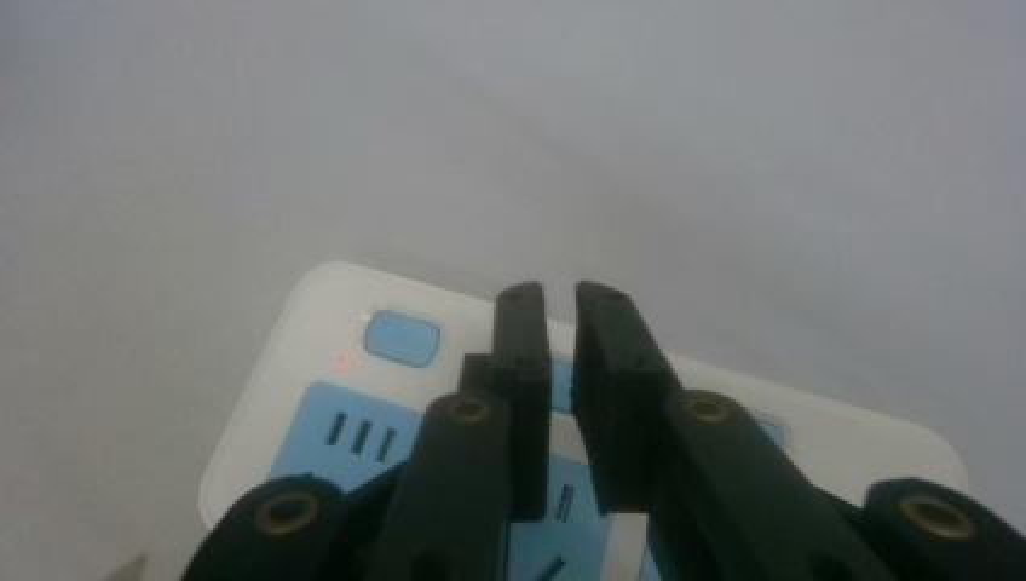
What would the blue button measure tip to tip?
18 mm
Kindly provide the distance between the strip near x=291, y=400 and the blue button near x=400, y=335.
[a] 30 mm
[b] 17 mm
[a] 30 mm
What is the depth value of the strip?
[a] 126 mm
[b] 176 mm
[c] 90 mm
[a] 126 mm
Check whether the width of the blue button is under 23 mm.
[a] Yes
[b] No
[a] Yes
